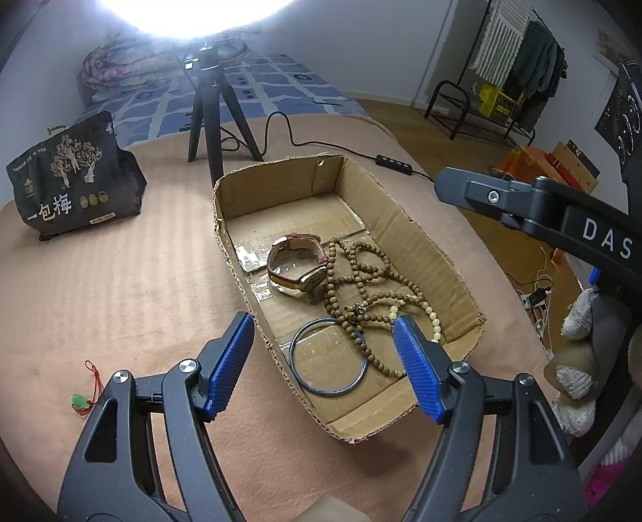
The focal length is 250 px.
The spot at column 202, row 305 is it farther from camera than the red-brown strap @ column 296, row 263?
No.
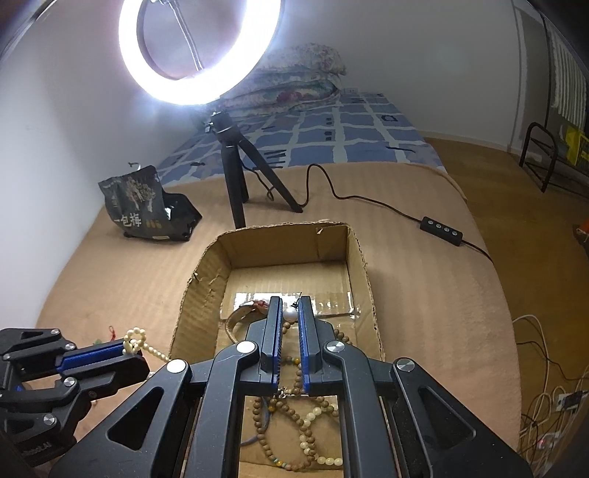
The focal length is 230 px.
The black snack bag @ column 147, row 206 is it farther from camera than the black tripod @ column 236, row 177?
Yes.
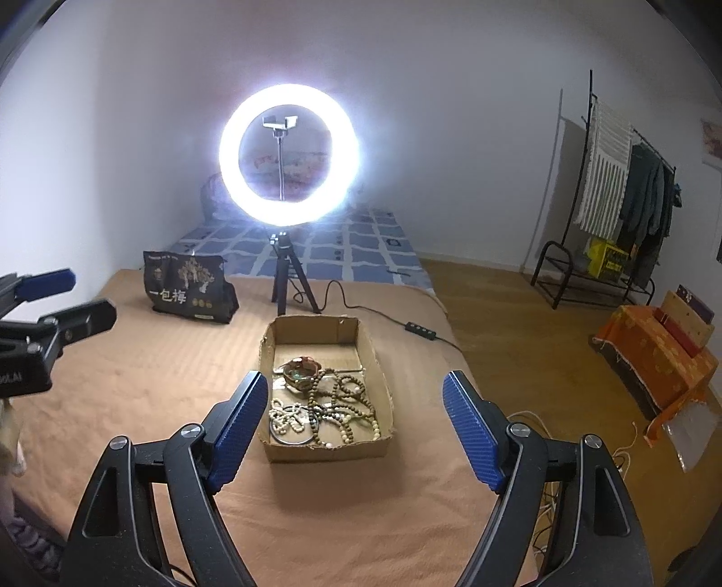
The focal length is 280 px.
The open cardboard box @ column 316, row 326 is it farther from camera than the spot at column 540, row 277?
No.
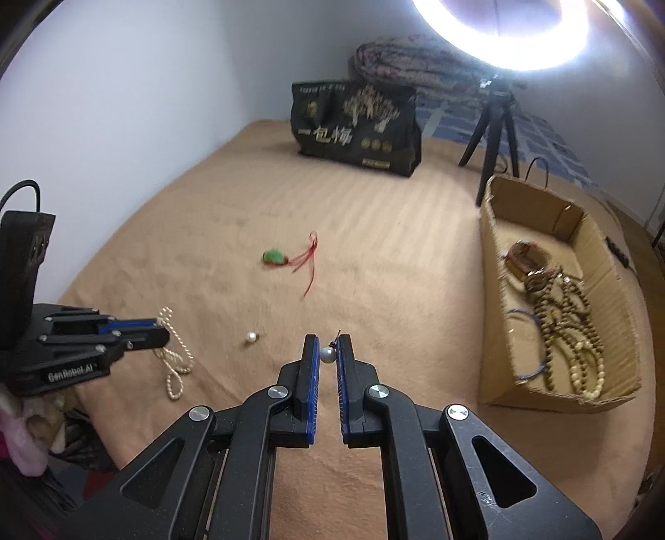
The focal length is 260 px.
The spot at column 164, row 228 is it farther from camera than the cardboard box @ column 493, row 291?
Yes.
